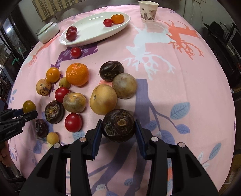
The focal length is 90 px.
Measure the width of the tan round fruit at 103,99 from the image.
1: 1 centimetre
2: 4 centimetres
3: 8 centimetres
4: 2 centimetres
2: 4 centimetres
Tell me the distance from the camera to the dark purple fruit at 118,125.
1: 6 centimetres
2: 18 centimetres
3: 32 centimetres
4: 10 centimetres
4: 10 centimetres
